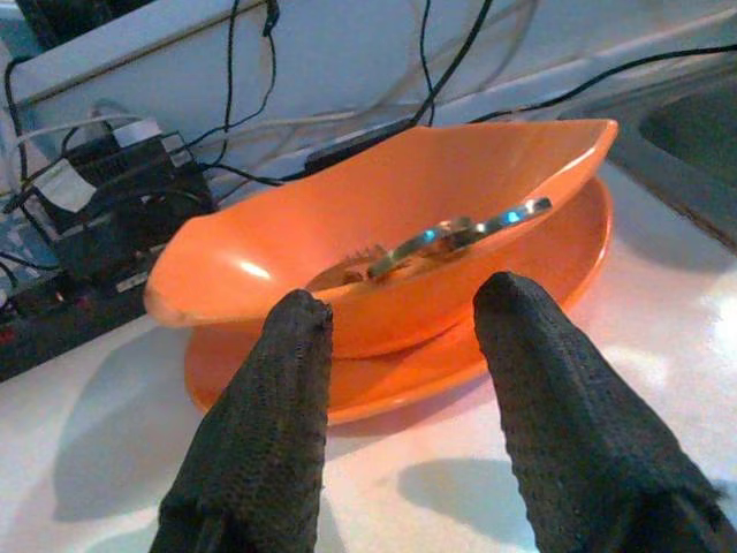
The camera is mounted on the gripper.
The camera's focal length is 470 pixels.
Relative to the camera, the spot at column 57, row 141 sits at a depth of 0.593 m.
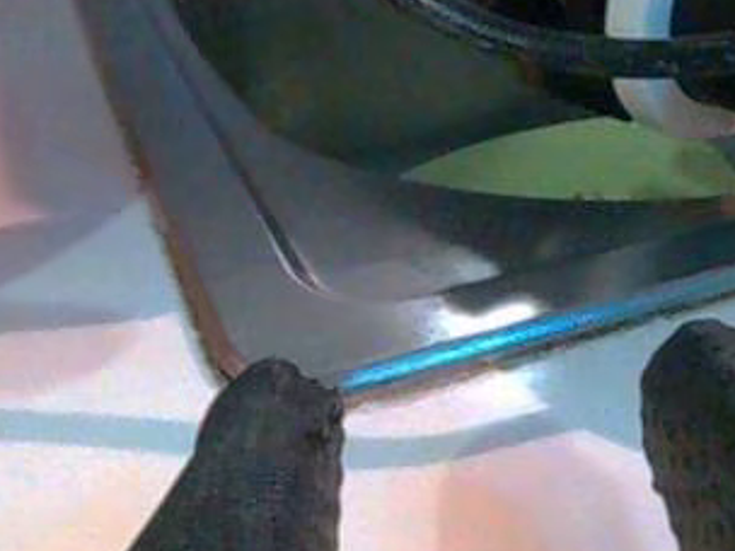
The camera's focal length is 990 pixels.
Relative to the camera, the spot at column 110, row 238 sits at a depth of 0.219 m.
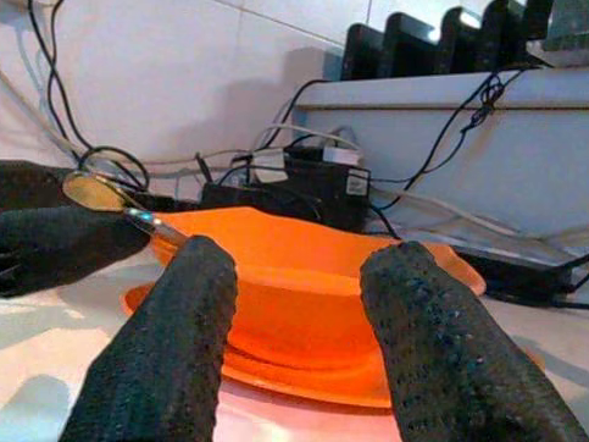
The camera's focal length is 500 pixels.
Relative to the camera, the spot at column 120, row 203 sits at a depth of 0.168 m.
